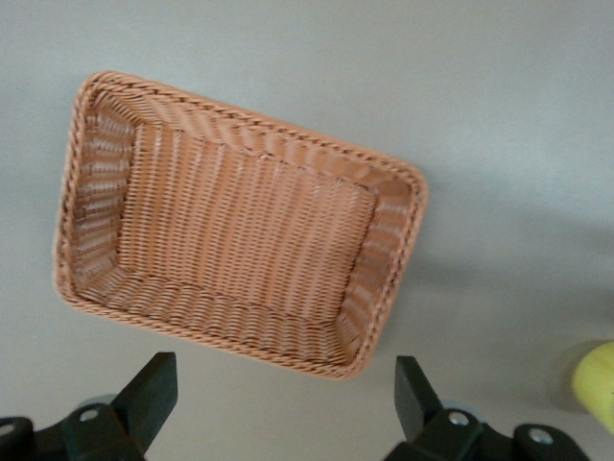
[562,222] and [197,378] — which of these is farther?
[197,378]

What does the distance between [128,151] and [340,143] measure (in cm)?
23.0

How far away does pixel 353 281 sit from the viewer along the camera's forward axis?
438mm

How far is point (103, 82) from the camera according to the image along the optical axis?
13.20 inches

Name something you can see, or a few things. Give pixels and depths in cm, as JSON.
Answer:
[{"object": "roll", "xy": [597, 384], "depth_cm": 45.3}]

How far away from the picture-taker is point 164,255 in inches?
17.06

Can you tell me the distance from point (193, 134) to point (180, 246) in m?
0.127

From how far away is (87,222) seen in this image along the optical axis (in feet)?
1.272

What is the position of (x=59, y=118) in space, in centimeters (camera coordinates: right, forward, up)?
(-27.2, 40.0, 12.6)

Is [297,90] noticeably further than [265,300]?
No

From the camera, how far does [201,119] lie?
361mm

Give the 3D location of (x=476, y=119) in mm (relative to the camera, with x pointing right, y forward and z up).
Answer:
(182, 405, 126)

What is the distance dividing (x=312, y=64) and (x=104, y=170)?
0.799 ft

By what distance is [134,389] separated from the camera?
0.121m

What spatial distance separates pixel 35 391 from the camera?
483mm

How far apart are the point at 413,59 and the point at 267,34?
0.155 meters

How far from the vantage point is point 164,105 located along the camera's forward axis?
355mm
